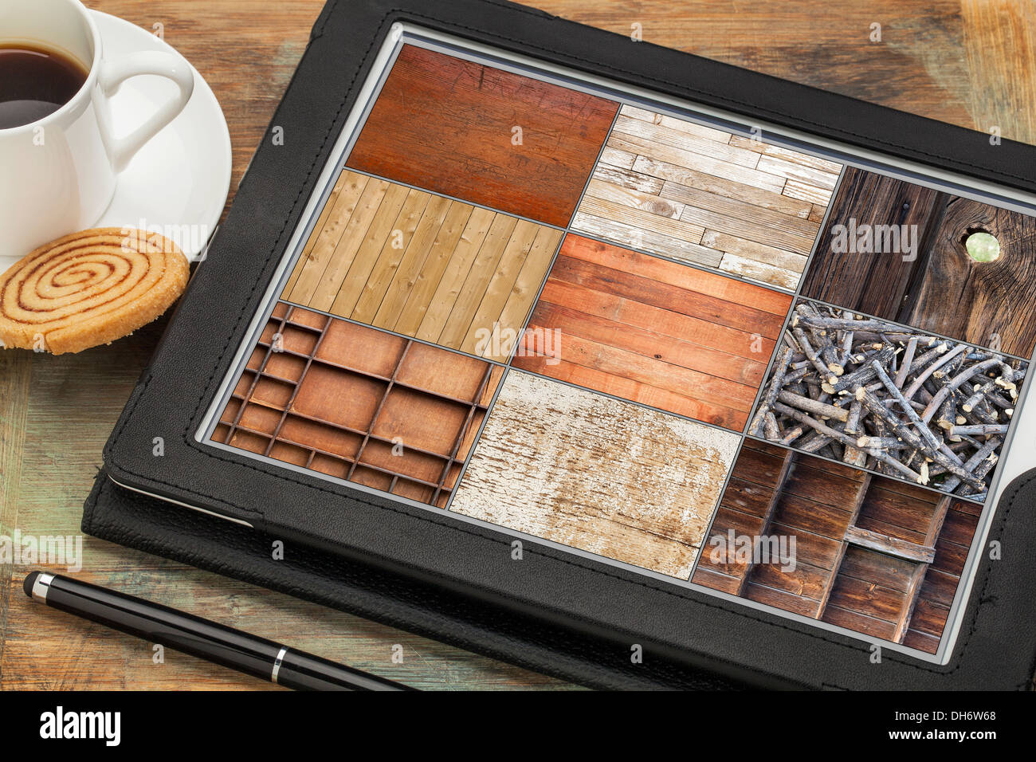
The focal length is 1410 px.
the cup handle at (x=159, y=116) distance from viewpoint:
36.6 cm
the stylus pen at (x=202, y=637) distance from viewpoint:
35.0 cm
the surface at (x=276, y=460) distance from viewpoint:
34.8 cm
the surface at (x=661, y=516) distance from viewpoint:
34.6 cm
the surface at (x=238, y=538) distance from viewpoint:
35.7 cm
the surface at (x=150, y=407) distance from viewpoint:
35.1 cm
